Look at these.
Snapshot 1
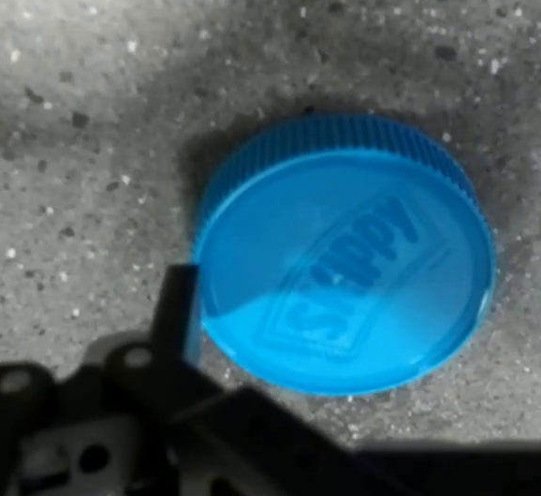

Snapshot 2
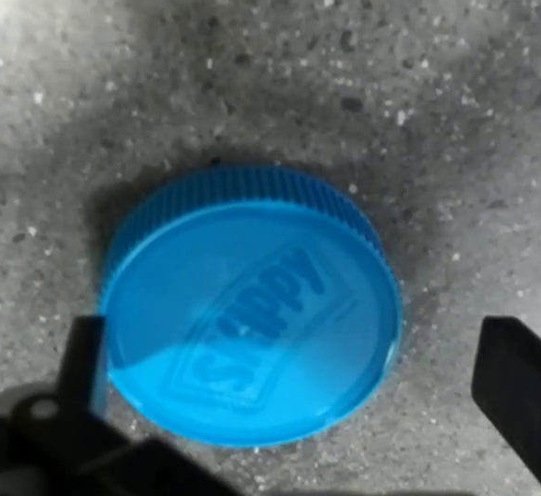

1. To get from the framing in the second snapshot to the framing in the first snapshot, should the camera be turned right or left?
left
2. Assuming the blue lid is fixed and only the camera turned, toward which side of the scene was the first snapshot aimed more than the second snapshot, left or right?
left
